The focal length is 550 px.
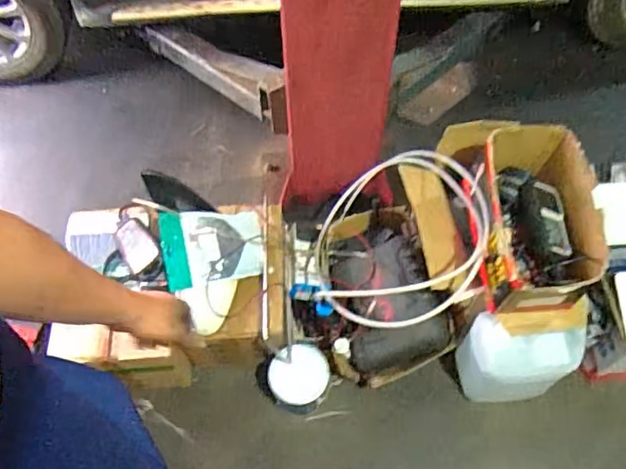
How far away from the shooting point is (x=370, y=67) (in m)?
1.64

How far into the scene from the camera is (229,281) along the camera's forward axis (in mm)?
1381

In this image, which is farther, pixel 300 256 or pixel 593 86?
pixel 593 86

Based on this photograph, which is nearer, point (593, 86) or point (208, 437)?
point (208, 437)

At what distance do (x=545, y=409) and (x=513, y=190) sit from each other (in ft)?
2.04

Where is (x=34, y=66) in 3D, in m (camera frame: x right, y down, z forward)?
(-1.184, -0.713, 2.356)

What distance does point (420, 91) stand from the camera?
2.25 meters

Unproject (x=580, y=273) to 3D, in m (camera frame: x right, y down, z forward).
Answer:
(0.542, 0.078, 1.123)

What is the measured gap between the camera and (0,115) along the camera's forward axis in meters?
2.42

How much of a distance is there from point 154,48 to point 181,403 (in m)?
1.41

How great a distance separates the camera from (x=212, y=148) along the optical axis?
219.4 centimetres

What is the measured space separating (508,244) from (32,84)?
7.042 feet

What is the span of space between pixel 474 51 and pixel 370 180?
0.83 metres

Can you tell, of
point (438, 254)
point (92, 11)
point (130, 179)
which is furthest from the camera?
point (130, 179)

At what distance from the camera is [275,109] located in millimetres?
1964

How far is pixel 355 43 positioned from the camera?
158.1cm

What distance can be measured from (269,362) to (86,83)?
1.60 meters

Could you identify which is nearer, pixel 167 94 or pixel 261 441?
pixel 261 441

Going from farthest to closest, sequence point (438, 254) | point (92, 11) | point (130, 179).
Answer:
point (130, 179), point (92, 11), point (438, 254)

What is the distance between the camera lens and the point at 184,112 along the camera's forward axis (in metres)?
2.25

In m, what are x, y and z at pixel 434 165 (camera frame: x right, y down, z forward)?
(0.325, -0.185, 1.479)

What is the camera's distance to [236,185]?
84.70 inches

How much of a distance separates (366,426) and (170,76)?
1568 millimetres
